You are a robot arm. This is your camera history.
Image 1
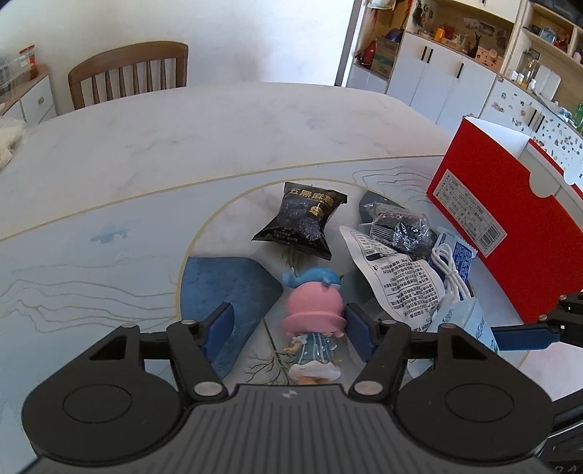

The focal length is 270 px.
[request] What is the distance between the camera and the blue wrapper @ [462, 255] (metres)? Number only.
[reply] 0.221
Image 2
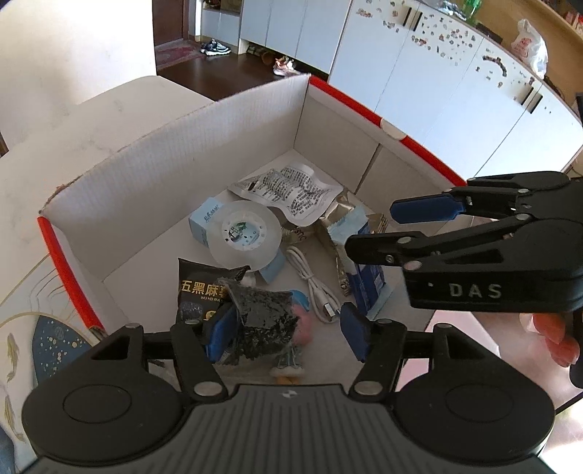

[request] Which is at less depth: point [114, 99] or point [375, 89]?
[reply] point [114, 99]
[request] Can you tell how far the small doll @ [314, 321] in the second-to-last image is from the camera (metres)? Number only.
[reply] 0.133
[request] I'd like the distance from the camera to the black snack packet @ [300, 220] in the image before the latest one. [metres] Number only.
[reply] 0.203
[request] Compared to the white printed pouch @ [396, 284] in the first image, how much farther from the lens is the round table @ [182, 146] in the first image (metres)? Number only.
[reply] 0.086
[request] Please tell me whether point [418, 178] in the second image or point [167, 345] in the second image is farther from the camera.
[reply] point [418, 178] in the second image
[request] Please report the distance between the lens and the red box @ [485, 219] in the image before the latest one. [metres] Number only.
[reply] 0.228
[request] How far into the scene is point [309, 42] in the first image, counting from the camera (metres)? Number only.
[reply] 0.899
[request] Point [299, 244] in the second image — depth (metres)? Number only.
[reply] 0.258
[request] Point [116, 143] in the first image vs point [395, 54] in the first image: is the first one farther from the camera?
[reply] Nope
